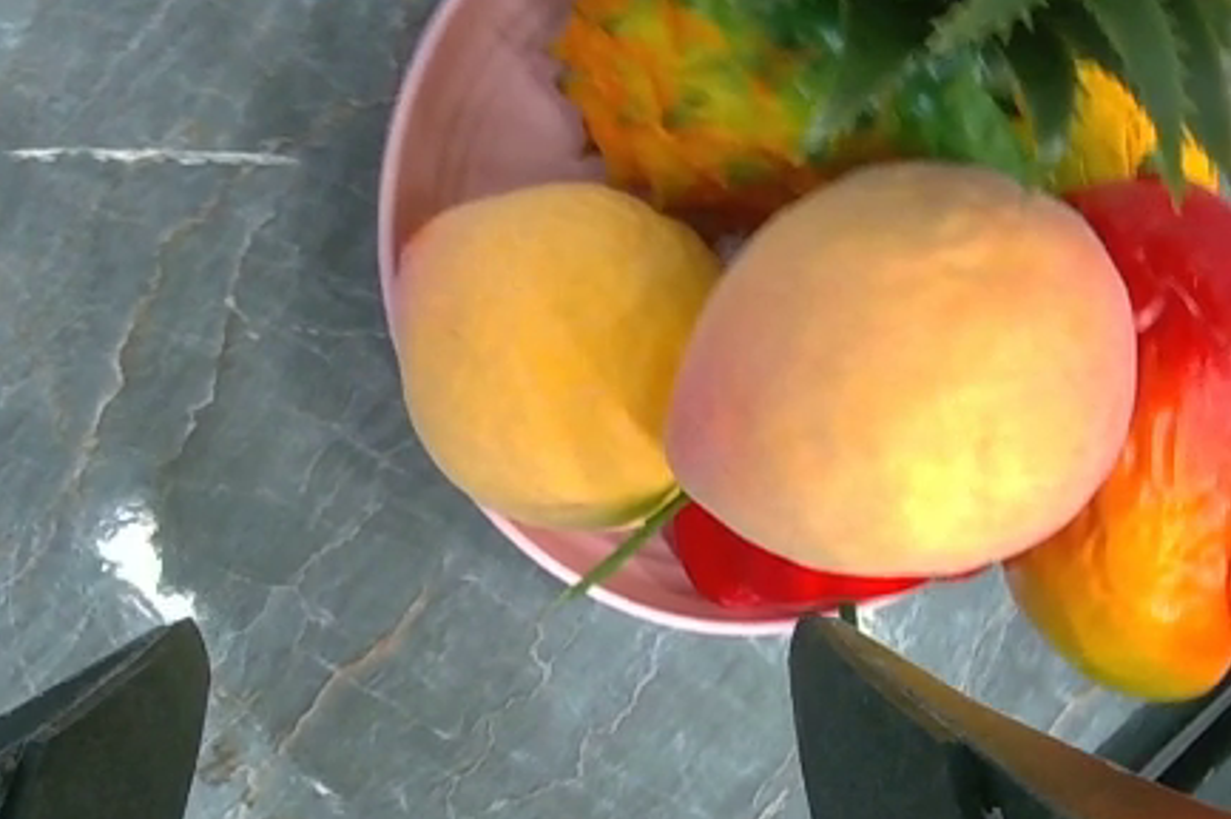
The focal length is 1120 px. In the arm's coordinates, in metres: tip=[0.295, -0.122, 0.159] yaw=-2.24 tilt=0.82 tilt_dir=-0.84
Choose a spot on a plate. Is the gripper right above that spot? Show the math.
Plate: pixel (436, 92)
Spot straight below the gripper: (398, 534)
Offset right in the picture ≈ 0.008 m
Offset up in the picture ≈ 0.109 m
Picture right, in the arm's axes = (cos(yaw), sin(yaw)) = (cos(-2.24), sin(-2.24)) = (-0.620, -0.784)
Picture up, in the arm's axes = (-sin(yaw), cos(yaw)) = (0.784, -0.620)
Move = offset right × picture right + offset up × picture up = 0.008 × (-0.620, -0.784) + 0.109 × (0.784, -0.620) = (0.080, -0.074) m
Goal = tip + move = (0.295, -0.122) + (0.080, -0.074) = (0.375, -0.196) m
Length of the move = √(0.080² + (-0.074)²) = 0.109 m
Lined up (within 0.02 m)? 0.109 ≥ 0.02, so no
